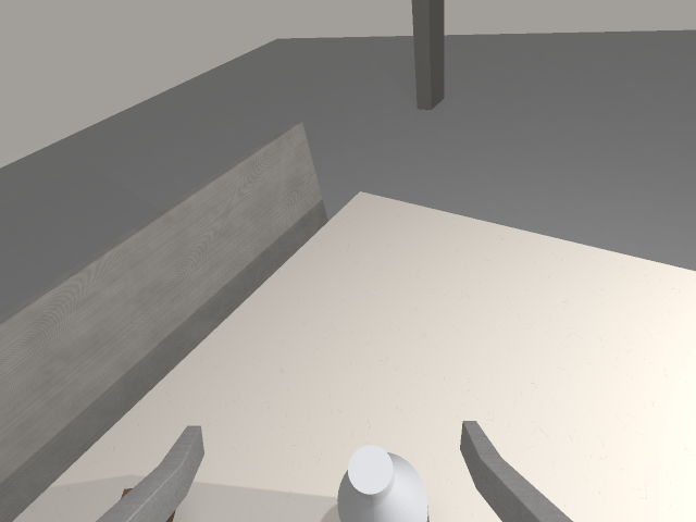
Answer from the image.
In camera coordinates, the bottle at x=375, y=487 has a depth of 24 centimetres.
In camera coordinates, point x=520, y=112 has a depth of 252 centimetres.
In camera coordinates, point x=580, y=495 has a depth of 39 centimetres.
In camera coordinates, point x=371, y=154 has a depth of 245 centimetres.
